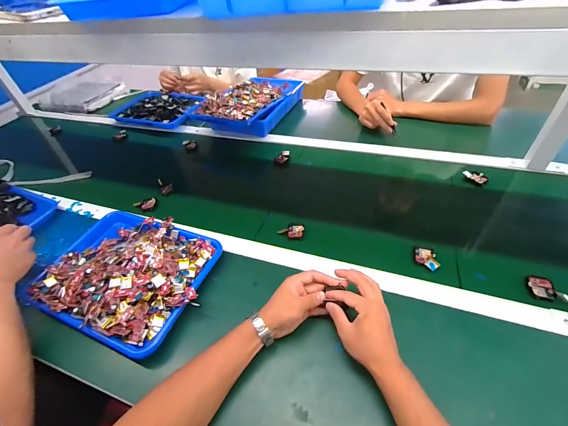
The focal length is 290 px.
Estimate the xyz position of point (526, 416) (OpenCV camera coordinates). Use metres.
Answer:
(0.323, 0.271, 0.380)

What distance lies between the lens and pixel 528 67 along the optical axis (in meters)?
0.266

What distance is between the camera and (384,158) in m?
1.256

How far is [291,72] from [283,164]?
1.740m

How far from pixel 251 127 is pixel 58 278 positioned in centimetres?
59.5

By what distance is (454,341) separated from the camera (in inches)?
17.35

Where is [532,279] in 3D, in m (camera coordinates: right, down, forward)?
(0.433, 0.116, 0.495)

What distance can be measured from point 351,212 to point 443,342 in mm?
465

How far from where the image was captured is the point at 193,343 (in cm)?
50.9

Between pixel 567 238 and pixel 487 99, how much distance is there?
0.412 meters

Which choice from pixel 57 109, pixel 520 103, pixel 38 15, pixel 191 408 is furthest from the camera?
pixel 520 103

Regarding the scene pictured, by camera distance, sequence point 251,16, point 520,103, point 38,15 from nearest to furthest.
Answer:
1. point 251,16
2. point 38,15
3. point 520,103

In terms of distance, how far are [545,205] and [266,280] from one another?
715mm

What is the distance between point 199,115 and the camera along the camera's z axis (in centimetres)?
86.5

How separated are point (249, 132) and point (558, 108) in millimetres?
738

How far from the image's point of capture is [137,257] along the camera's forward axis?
1.793 ft

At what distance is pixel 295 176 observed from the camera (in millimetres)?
827

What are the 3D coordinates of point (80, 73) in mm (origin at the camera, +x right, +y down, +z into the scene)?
(-1207, -824, 1687)

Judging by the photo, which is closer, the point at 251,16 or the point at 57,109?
the point at 251,16

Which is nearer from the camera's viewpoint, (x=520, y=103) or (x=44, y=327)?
(x=44, y=327)

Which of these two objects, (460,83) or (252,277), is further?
(460,83)

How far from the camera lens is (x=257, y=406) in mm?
408

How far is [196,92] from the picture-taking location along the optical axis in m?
1.121
